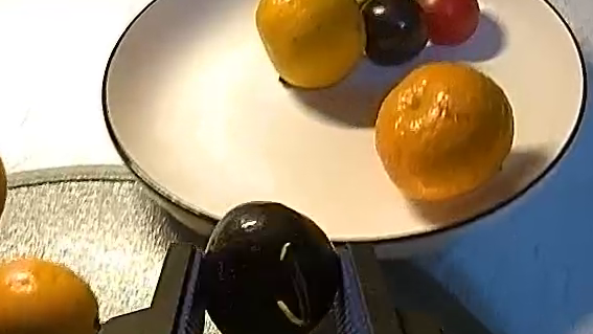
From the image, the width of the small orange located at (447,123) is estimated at 43 mm.
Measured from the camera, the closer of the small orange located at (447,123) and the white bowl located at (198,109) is the small orange.
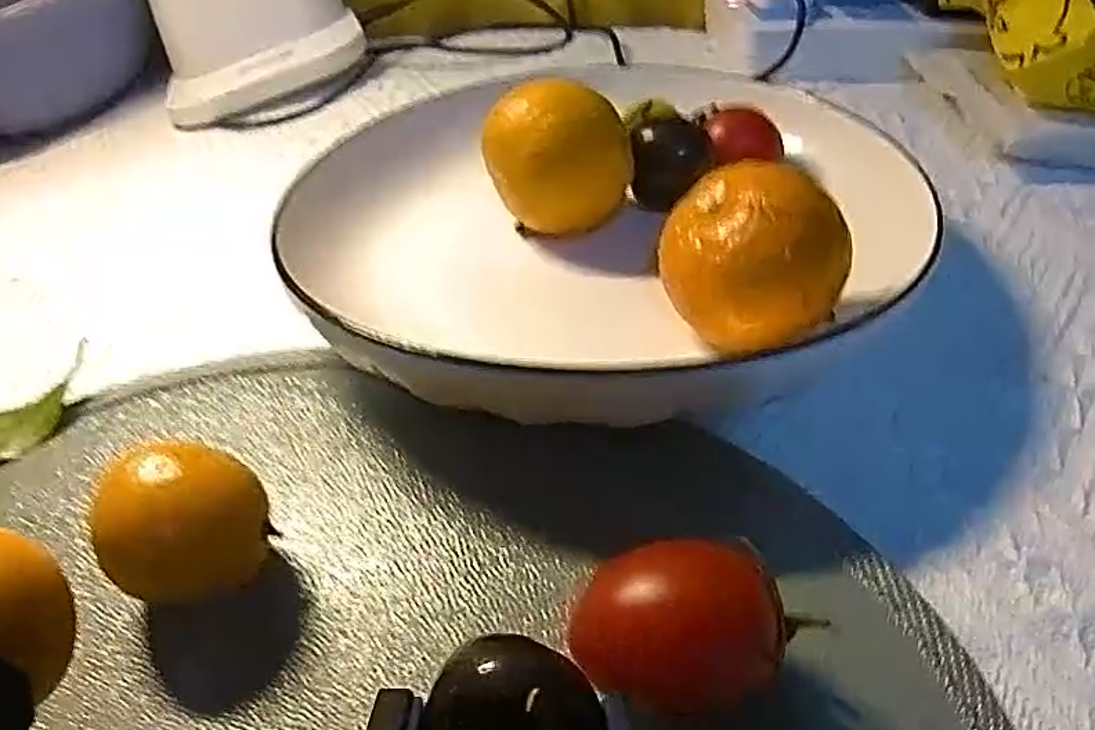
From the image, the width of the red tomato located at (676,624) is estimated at 34 mm.
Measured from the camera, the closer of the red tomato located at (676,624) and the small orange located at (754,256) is the red tomato.
